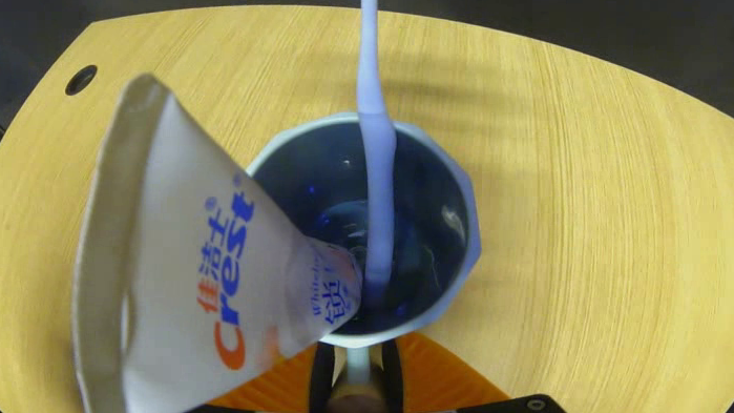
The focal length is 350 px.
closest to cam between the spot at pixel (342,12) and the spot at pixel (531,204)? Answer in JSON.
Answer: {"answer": "spot at pixel (531,204)"}
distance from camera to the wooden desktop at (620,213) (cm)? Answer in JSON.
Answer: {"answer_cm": 20.9}
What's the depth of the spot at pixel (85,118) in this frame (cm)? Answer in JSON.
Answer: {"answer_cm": 25.4}
